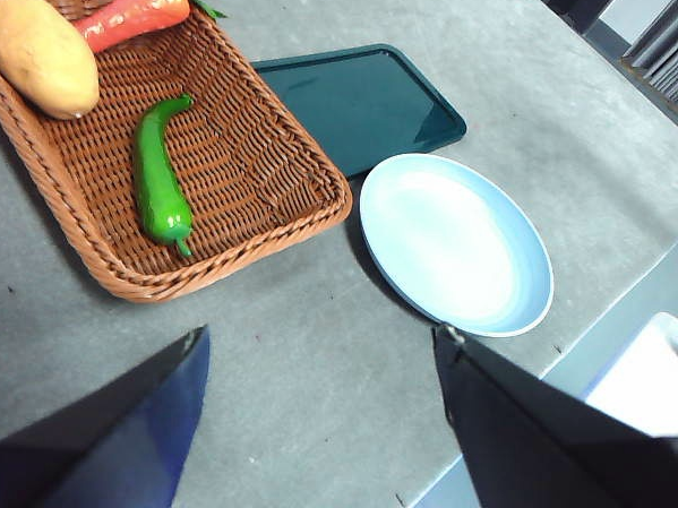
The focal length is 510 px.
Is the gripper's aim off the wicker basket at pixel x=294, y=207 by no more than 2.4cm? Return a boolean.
False
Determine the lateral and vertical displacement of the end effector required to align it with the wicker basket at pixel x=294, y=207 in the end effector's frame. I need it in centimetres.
2cm to the left; 5cm down.
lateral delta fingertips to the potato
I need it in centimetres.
19cm to the left.
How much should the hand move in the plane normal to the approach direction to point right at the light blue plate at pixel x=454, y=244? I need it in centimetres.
12cm to the right; 11cm down.
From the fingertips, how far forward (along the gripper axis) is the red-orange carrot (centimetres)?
35cm.
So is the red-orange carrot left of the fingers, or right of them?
Left.
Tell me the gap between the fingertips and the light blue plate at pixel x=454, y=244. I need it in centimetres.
39cm.
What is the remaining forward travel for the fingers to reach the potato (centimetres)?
26cm.
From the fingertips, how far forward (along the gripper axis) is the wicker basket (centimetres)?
29cm.
